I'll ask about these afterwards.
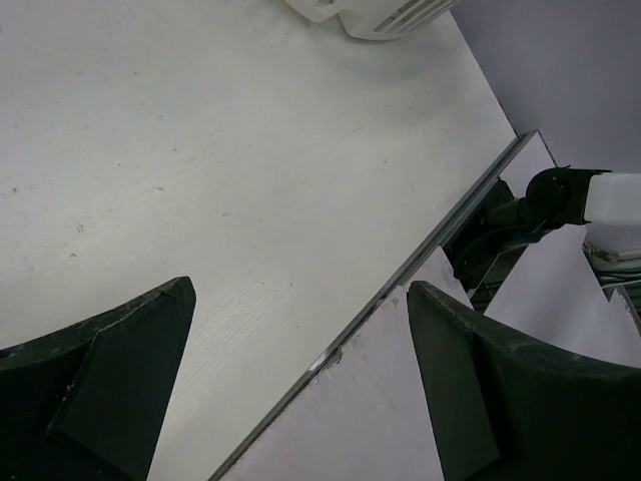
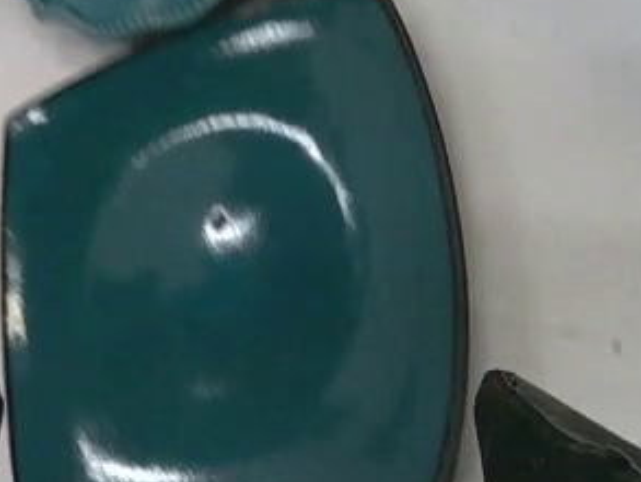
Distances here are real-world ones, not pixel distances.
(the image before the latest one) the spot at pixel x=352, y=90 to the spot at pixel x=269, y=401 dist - 35.0 cm
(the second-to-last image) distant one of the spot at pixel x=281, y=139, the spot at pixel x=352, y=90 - the spot at pixel x=352, y=90
